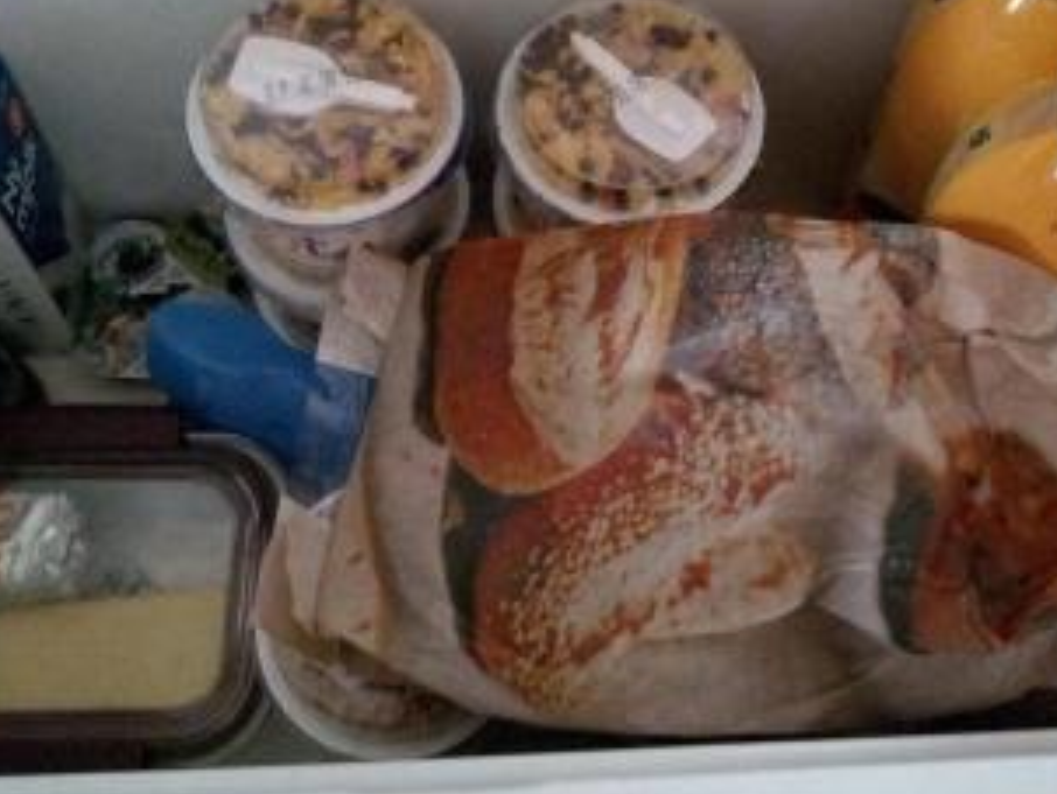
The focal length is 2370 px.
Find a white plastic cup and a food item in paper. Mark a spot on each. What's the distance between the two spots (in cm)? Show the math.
White plastic cup: at (344, 218), depth ≈ 79.7 cm
Food item in paper: at (775, 487), depth ≈ 72.5 cm
Gap across the image ≈ 16.2 cm
Depth gap = 79.7 - 72.5 = 7.2 cm
Straight-line distance = √(gap across the image² + depth gap²) = √(16.2² + 7.2²) = 17.7 cm
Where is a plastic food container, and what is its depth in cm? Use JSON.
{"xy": [47, 596], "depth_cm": 86.4}
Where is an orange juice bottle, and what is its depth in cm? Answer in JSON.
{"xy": [1013, 15], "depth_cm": 79.7}
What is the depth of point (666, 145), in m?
0.811
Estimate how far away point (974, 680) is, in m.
0.734
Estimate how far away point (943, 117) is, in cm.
82.5
